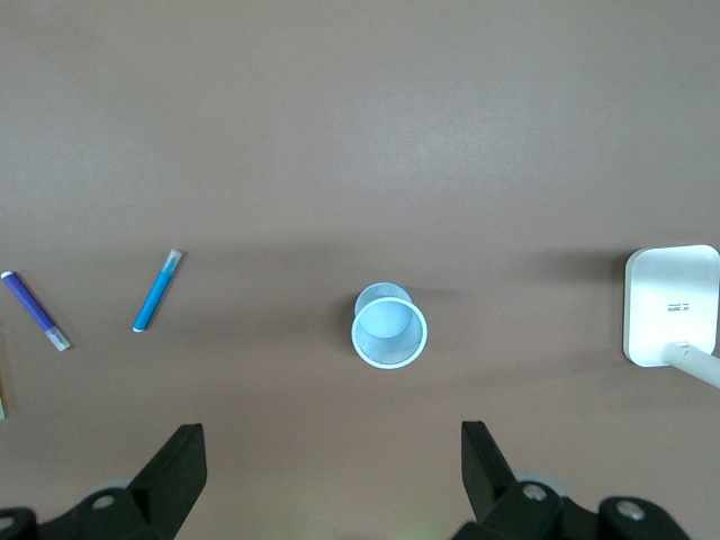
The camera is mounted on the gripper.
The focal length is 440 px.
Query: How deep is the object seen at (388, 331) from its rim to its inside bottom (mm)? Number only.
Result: 90
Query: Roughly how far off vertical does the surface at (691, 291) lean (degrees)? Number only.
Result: 89
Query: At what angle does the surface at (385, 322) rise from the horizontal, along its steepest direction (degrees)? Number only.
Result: 5
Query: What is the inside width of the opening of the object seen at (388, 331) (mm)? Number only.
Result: 82
